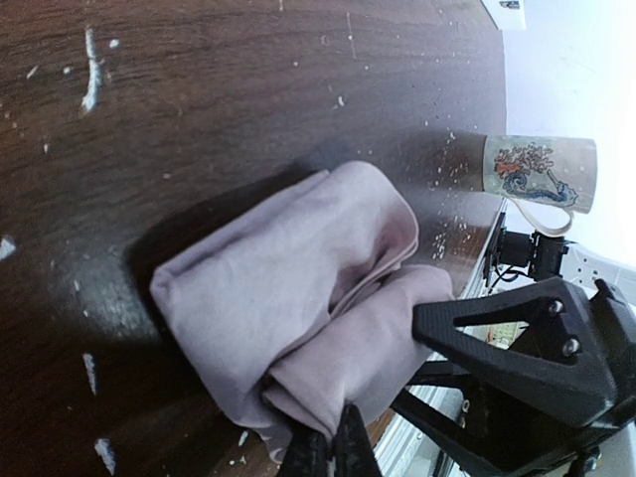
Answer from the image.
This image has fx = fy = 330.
Work out whether the spot at <296, 219> or the spot at <554, 45> is the more distant one.
Answer: the spot at <554, 45>
From the camera's point of view, is the underwear @ <298, 288> or the spot at <445, 303> farther away?
Answer: the spot at <445, 303>
How far off is the spot at <257, 97> from whoever took this picture?
Answer: 78 millimeters
What's the z-distance of the spot at <68, 63> from the camera?
Answer: 39 millimeters
How far is the spot at <295, 139> from me, looking through this camera?
Answer: 92 millimeters
i need the depth for the spot at <611, 302>
Answer: 102 millimeters
